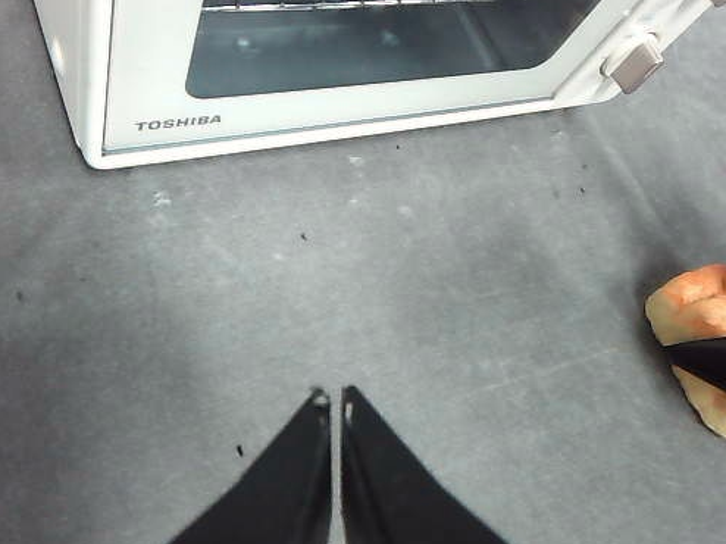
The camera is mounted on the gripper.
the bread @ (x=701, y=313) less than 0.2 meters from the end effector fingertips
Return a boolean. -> False
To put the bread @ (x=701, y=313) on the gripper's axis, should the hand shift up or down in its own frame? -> Down
